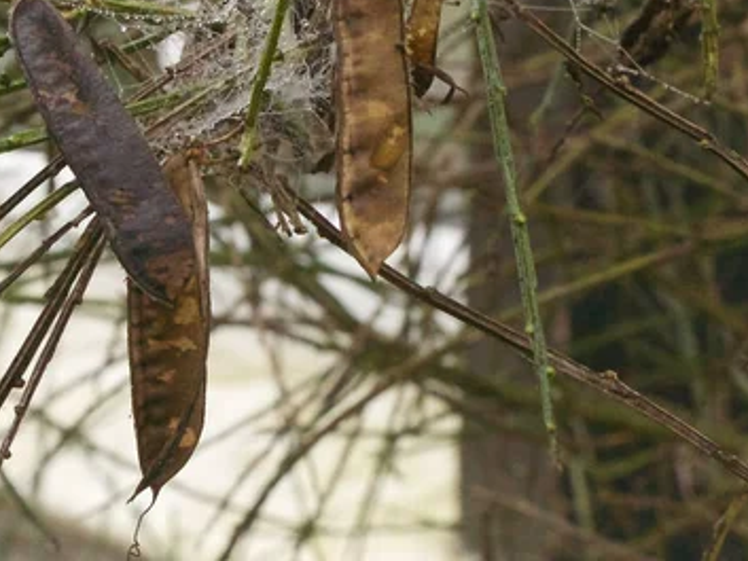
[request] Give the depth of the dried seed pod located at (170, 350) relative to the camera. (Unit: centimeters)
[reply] 27.0 centimeters
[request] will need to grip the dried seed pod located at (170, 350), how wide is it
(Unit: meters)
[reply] 0.009 meters
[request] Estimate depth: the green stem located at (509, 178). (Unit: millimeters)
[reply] 266 millimeters
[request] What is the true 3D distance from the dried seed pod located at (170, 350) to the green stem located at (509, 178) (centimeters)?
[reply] 4.5 centimeters
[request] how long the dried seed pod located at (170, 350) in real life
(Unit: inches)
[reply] 1.6 inches
